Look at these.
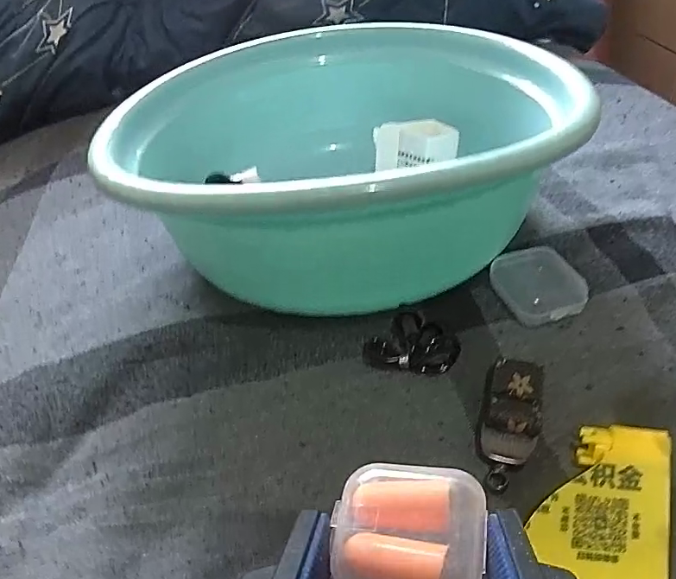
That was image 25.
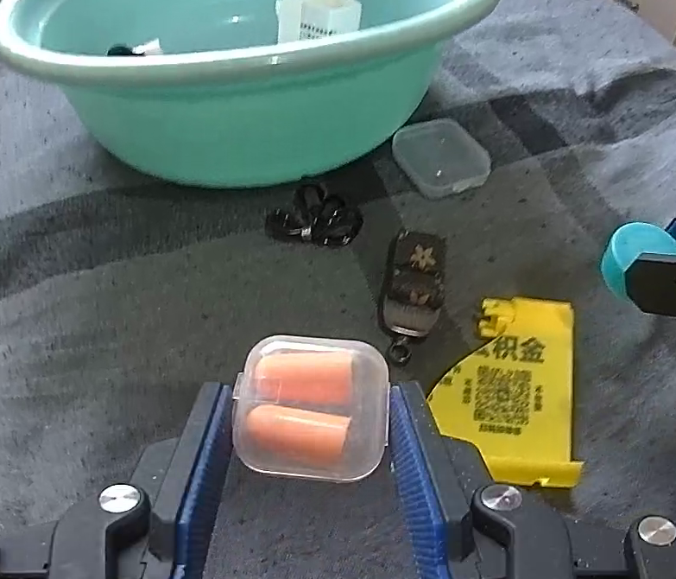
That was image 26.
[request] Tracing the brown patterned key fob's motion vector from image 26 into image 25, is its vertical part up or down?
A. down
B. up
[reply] A. down
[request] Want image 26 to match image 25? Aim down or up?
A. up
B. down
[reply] A. up
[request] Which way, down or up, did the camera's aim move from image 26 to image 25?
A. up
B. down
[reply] A. up
